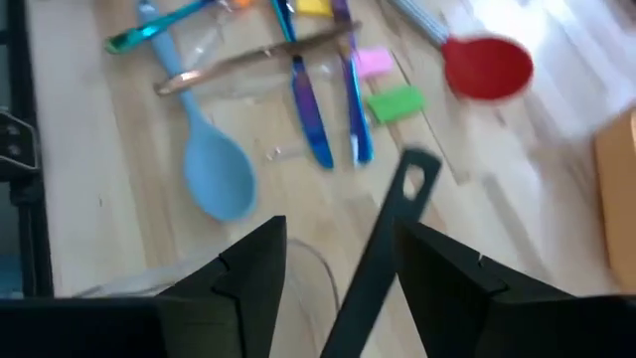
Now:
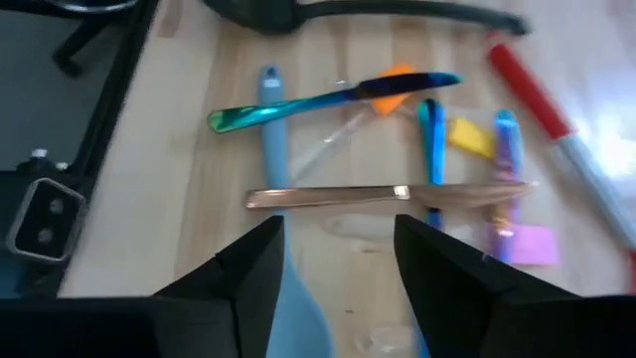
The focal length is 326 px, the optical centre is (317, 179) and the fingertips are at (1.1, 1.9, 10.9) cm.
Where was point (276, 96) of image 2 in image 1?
[153, 16]
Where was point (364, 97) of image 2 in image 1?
out of view
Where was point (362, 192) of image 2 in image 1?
[241, 61]
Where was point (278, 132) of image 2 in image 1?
[166, 42]
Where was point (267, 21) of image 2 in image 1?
out of view
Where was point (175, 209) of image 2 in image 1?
[107, 117]
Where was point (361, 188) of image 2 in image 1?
[240, 59]
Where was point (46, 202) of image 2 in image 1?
[4, 126]
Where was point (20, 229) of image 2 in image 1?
out of view
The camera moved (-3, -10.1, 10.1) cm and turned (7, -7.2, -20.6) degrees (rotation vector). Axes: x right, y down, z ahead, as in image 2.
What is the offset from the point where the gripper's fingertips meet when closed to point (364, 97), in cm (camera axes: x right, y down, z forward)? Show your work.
Same point in image 1: out of view, so can't triangulate
Depth ≈ 28.0 cm
Right of the camera = (x - centre x) · depth / focal length = (364 - 317) · 28.0 / 326 = 4.0 cm
Down from the camera = (y - centre y) · depth / focal length = (97 - 179) · 28.0 / 326 = -7.0 cm
Offset = (right, down, depth) - fingertips = (4.0, -7.0, 28.0) - (1.1, 1.9, 10.9) = (2.9, -8.9, 17.1) cm
Between the fingers? no
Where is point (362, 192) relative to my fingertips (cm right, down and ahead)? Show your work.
Same point in image 1: (241, 61)
Lens distortion: small
Without the rotation = (241, 61) rotated by (-7, 7.2, 20.6) degrees = (321, 94)
Shift in y = 94 - 192 = -98 px
Pixels from centre = 94 - 179 = -85 px
Depth = (focal length · move down - pixels from centre · move ahead) / shift = (326 · (-10.1) - (-85) · 10.1) / (-98) = (-3292.6 - (-858.5)) / (-98) = -2434.1 / (-98) = 24.8 cm
Right of the camera = (x - centre x) · depth / focal length = (362 - 317) · 24.8 / 326 = 3.4 cm
Down from the camera = (y - centre y) · depth / focal length = (192 - 179) · 24.8 / 326 = 1.0 cm
Offset = (right, down, depth) - fingertips = (3.4, 1.0, 24.8) - (1.1, 1.9, 10.9) = (2.3, -0.9, 13.9) cm
Between the fingers? no
